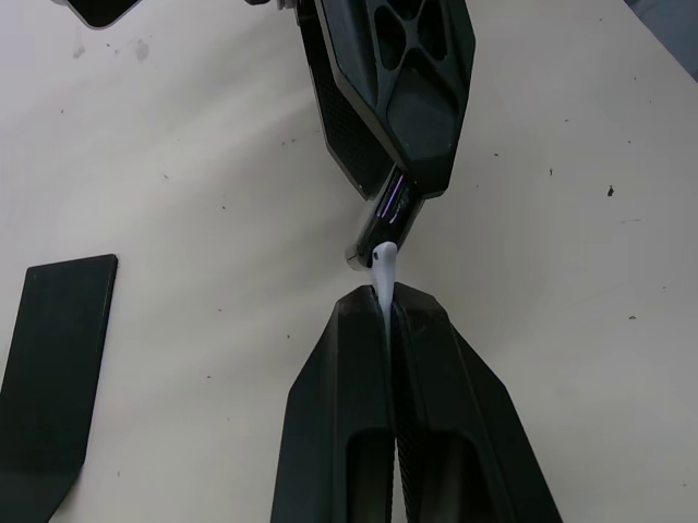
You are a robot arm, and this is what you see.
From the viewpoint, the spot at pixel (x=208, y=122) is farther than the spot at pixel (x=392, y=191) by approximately 13 cm.
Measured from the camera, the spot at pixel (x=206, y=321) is 18 cm away.
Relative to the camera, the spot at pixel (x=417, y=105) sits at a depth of 8 cm.
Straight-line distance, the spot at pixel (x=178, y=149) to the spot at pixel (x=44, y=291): 10 cm.
